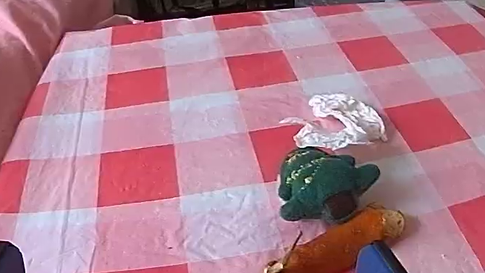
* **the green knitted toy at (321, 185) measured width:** 2.1 inches
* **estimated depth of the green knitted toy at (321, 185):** 9.6 inches
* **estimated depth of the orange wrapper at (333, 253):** 8.8 inches
